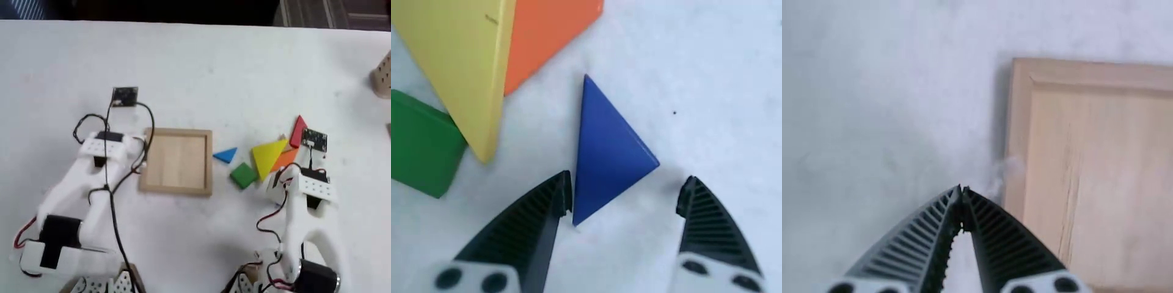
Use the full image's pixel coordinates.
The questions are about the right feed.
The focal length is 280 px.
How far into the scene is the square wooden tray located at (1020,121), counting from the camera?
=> approx. 115 millimeters
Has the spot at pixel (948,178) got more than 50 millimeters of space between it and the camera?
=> yes
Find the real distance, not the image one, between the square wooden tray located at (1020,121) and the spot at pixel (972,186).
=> approx. 35 millimeters
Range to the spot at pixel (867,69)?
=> approx. 111 millimeters
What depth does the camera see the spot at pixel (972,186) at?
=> approx. 121 millimeters
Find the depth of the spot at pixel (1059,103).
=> approx. 114 millimeters
